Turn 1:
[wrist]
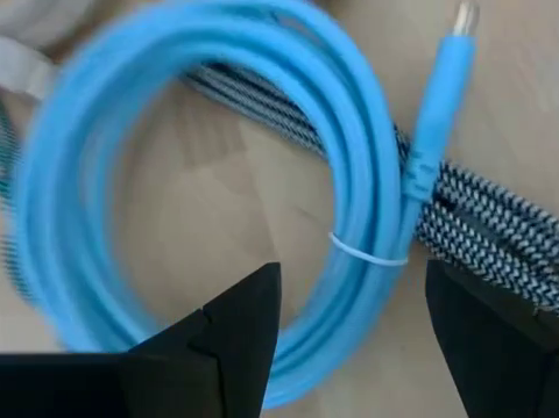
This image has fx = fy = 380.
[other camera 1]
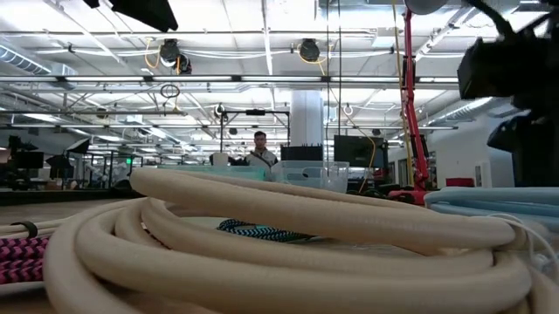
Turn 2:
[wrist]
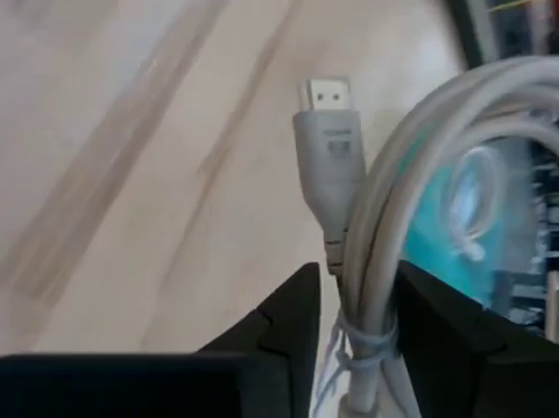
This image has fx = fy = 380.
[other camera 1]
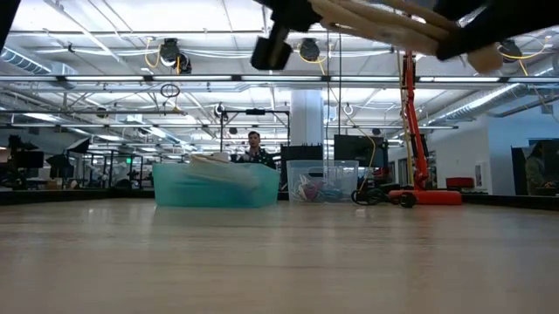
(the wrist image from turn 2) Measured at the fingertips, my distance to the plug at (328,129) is 4.2 cm.
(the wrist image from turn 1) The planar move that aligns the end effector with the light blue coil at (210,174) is 5.2 cm to the left and 1.7 cm up.
